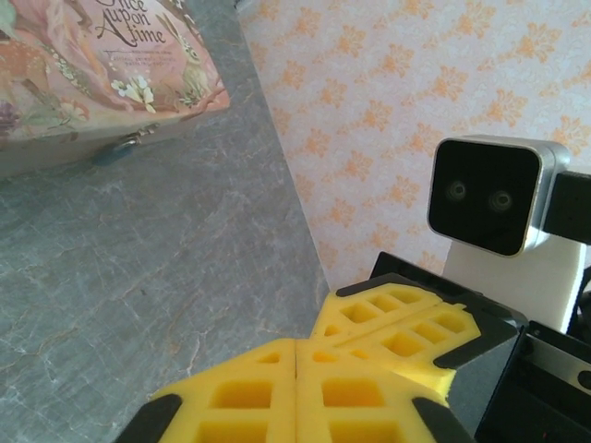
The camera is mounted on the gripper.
Pixel 200,90 appears at a camera distance of fourteen inches.
Pixel 181,206 has a depth from the camera of sixteen inches.
When pixel 355,347 and pixel 224,245 are compared by camera distance, the farther is pixel 224,245.
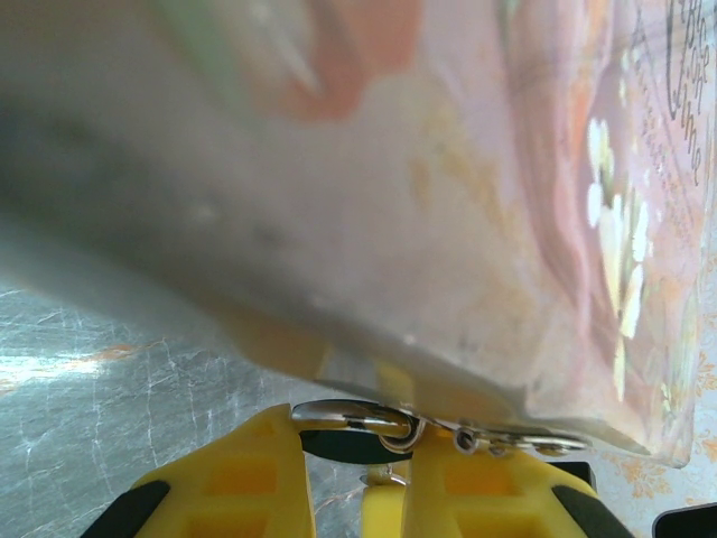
Pixel 67,460 appears at a camera distance of six inches.
Pixel 247,408 has a depth from the camera of eight inches.
When pixel 278,378 and pixel 33,316 are compared by camera distance, the farther is pixel 278,378.
